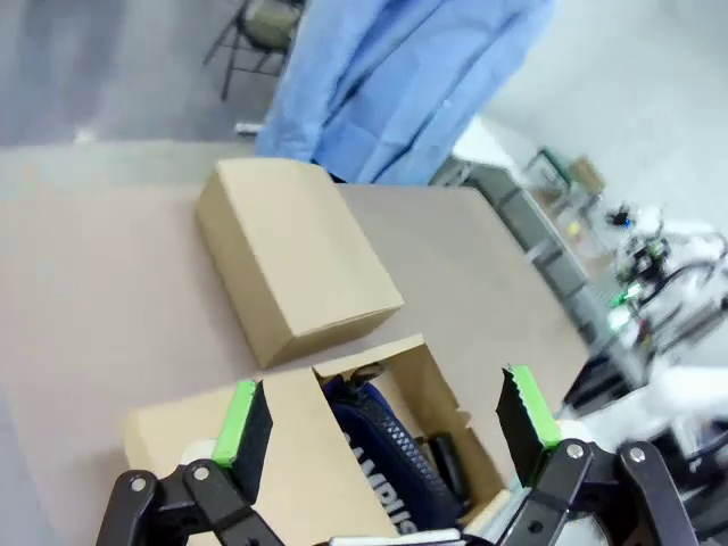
how far away is the spot at pixel (x=623, y=183) from the camera in this shot
[inches] Tell me briefly.
Somewhere near 106.4 inches.

Of the spot at pixel (x=44, y=173) and the pouch at (x=382, y=461), which has the smaller depth? Tell me briefly.
It's the pouch at (x=382, y=461).

please estimate depth for the spot at pixel (x=195, y=125)
[inches] Tell me briefly.
About 67.3 inches.

How much distance separates the camera from the spot at pixel (x=147, y=477) in inches? Tell me briefly.
It's roughly 3.3 inches from the lens.

the depth at the spot at pixel (x=261, y=59) in inches? Tell me briefly.
Roughly 91.8 inches.

From the camera's point of view, is the spot at pixel (x=385, y=137) or the spot at pixel (x=154, y=191) farther away? Tell me briefly.
It's the spot at pixel (x=385, y=137).

